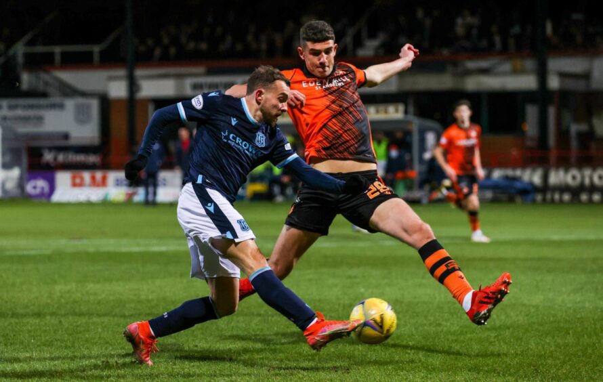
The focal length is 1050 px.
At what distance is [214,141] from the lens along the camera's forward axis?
265 inches

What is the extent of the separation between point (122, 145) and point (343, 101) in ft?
119

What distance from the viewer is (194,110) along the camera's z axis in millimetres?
6711

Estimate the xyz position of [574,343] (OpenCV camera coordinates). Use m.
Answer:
(1.97, 1.10, 7.54)

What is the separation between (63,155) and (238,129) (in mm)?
35271

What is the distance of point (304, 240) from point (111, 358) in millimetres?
1789

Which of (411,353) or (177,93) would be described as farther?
(177,93)

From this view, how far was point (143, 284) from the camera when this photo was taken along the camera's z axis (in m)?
11.5

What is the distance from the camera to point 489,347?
7.43 metres

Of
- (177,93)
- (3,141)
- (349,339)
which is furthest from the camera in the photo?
(177,93)

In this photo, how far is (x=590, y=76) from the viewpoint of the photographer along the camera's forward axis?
39.2 meters

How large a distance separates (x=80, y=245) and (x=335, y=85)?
9.48 meters

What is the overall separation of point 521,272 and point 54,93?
118ft

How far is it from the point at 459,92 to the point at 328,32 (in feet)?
109

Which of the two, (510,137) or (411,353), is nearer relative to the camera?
(411,353)

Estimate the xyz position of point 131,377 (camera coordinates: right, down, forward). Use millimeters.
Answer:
(-1037, 1140, 6387)

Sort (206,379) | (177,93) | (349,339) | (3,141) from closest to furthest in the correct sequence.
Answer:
(206,379) < (349,339) < (3,141) < (177,93)

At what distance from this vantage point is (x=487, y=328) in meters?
8.34

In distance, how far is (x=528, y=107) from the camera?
39.6m

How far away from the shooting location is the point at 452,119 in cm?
4081

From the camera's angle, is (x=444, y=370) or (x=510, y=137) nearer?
(x=444, y=370)

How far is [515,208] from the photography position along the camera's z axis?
28422 mm

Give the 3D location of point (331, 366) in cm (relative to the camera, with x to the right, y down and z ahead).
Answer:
(20, 114, 677)
